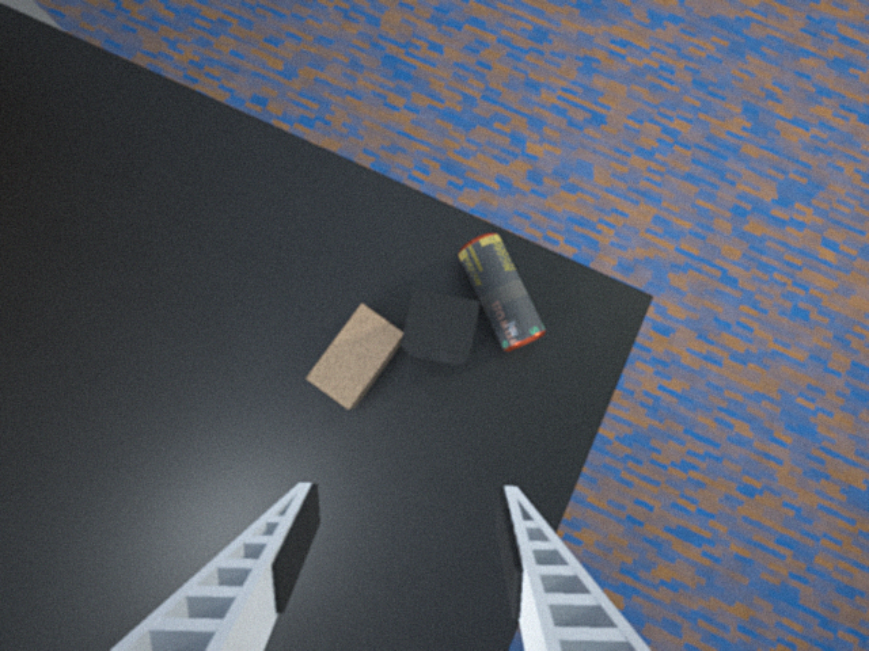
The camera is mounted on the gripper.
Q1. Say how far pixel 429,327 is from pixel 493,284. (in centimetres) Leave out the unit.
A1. 14.3

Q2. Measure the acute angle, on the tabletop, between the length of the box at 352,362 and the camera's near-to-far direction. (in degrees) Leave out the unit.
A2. 33

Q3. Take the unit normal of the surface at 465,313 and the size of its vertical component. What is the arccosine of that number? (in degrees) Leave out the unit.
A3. 0

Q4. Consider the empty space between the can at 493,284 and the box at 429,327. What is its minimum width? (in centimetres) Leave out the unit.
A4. 2.5

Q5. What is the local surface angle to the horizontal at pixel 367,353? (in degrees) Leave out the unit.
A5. 0

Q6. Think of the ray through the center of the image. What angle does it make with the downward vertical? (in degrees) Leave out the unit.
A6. 8

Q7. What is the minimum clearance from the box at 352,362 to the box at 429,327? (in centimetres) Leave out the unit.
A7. 0.9

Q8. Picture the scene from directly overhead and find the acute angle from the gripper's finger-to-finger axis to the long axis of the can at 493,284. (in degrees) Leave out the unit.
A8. 65

